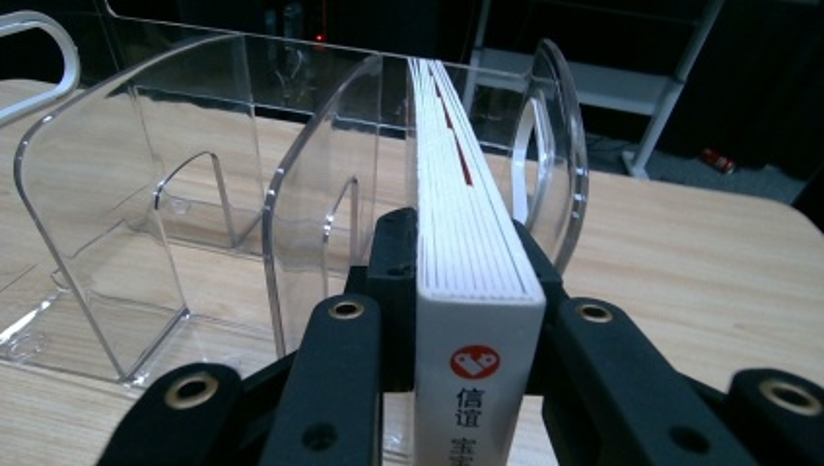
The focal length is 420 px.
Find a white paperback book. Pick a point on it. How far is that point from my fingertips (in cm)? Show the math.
Where the fingertips would meet: pixel (444, 257), depth ≈ 11.2 cm
White paperback book: pixel (482, 301), depth ≈ 6.5 cm
Ahead = object depth - fingertip depth = 6.5 - 11.2 = -4.7 cm
Right of the fingertips ≈ 0.2 cm
Down from the fingertips ≈ 0.4 cm
Total distance = √(ahead² + right² + down²) = √((-4.7)² + 0.2² + 0.4²) = 4.7 cm
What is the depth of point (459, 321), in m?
0.066
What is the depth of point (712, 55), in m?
1.604
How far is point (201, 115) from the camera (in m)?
0.210
